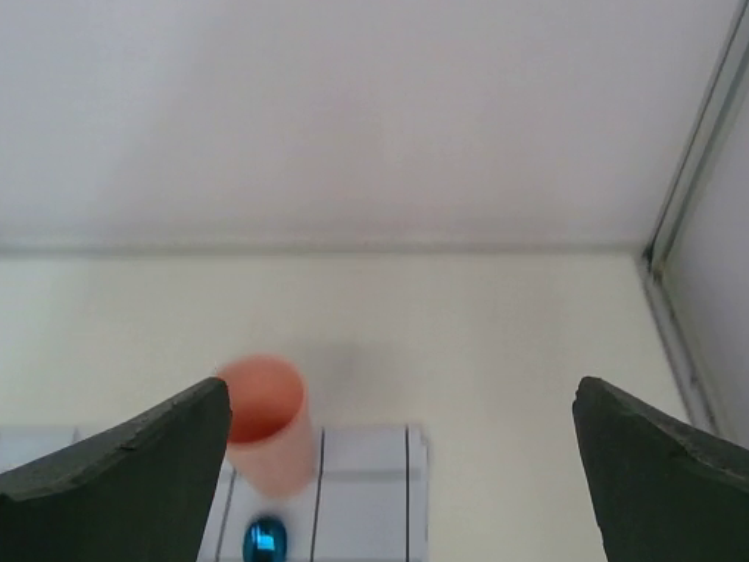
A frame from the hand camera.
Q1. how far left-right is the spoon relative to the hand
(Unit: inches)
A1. left: 4.7

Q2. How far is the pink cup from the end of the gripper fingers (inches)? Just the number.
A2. 12.0

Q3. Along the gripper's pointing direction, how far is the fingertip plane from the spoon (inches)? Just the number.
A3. 3.1

